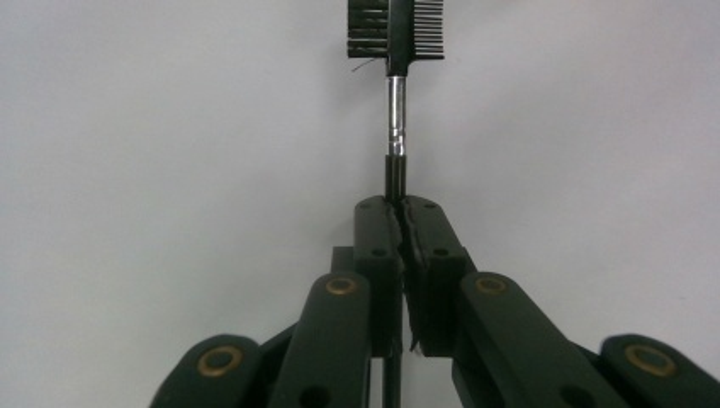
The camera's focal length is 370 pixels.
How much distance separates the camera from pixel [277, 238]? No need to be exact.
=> 0.12 m
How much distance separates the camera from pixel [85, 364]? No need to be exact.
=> 0.12 m
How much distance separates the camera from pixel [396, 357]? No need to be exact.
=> 0.09 m
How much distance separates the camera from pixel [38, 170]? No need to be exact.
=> 0.11 m
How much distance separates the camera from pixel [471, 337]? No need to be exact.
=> 0.07 m
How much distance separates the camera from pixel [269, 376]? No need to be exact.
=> 0.06 m
